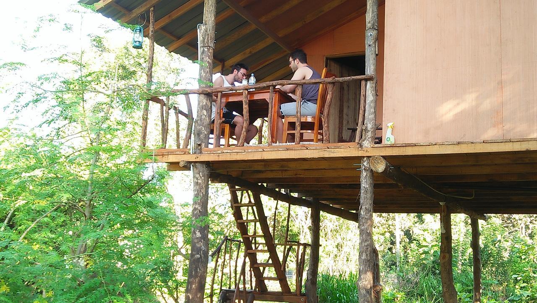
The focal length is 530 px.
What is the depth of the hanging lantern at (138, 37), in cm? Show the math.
Edge pixels: (138, 25), (137, 49)
Real size ≈ 31.1 cm
Size in the image = √((138 - 137)² + (49 - 25)²) = 24 px
Distance from the camera = focal length · real size / size in the image = 530 · 31.1 / 24 = 686.8 cm
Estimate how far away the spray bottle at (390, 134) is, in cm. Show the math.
Edge pixels: (390, 122), (389, 144)
Real size ≈ 23.4 cm
Size in the image = √((390 - 389)² + (144 - 122)²) = 22 px
Distance from the camera = focal length · real size / size in the image = 530 · 23.4 / 22 = 563.7 cm
